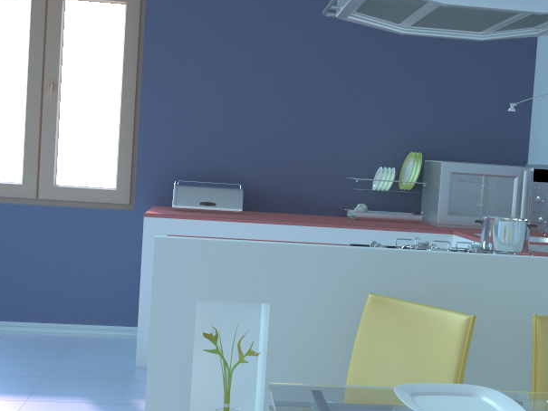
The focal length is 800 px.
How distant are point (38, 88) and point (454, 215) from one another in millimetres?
2370

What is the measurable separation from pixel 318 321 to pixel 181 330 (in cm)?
40

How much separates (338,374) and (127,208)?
96.4 inches

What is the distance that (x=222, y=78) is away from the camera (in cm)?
449

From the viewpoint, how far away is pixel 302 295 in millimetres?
2369

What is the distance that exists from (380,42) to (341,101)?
41 cm

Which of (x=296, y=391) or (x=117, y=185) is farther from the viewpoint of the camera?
(x=117, y=185)

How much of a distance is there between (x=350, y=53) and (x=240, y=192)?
103 centimetres

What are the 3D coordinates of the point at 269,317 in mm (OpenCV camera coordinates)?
(-13, 329, 2364)

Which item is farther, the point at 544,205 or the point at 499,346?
the point at 544,205

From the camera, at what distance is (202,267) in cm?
234

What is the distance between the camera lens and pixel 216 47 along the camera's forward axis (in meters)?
4.48

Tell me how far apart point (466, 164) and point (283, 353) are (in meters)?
2.21

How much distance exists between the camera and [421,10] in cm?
260

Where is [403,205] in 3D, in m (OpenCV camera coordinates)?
(0.75, 0.00, 4.61)

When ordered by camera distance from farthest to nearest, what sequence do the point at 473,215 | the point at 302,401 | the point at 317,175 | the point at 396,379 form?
the point at 317,175 > the point at 473,215 > the point at 396,379 > the point at 302,401

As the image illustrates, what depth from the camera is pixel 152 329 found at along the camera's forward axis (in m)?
2.34

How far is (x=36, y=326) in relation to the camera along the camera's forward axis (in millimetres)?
4488

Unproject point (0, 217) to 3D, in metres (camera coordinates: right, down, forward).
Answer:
(-1.50, 0.07, 4.45)

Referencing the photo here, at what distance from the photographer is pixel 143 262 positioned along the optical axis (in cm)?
392

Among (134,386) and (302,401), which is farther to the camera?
(134,386)

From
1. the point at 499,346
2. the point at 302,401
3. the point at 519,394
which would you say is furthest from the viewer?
the point at 499,346

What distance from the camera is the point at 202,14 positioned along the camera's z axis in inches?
176
